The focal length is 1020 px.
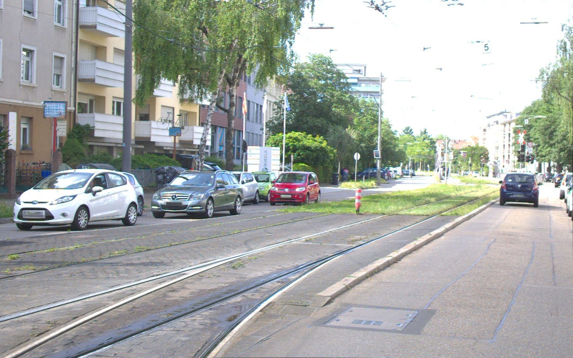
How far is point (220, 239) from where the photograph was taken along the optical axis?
2052cm

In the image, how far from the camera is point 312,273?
1431 cm

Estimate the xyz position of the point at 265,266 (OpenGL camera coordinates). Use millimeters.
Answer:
(-291, -1349, -15276)

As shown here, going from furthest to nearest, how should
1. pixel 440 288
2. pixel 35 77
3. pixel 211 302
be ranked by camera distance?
pixel 35 77
pixel 440 288
pixel 211 302

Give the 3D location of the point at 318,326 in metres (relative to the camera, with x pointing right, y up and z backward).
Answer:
(0.33, -1.45, -9.90)

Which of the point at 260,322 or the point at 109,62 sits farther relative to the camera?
the point at 109,62

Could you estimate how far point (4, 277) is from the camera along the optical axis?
13005 millimetres

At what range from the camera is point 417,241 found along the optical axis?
67.1 feet

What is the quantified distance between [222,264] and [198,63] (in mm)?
30426

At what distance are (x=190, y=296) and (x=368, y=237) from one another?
1000 cm

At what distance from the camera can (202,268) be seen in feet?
48.4

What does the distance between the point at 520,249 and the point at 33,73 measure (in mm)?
34332

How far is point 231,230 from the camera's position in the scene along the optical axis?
76.2ft

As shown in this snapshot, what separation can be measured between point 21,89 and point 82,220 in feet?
84.6

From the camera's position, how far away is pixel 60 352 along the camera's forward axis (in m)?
8.03

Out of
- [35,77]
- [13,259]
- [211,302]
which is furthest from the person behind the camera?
[35,77]

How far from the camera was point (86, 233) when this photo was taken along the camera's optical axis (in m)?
21.4

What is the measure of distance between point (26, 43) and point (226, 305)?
39.8 metres

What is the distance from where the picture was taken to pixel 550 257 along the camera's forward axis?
61.4 feet

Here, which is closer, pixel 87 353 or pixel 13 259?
pixel 87 353

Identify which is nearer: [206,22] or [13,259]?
[13,259]

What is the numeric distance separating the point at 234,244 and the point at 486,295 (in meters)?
7.21

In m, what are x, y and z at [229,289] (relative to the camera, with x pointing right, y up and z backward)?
(-0.66, -1.36, -12.21)
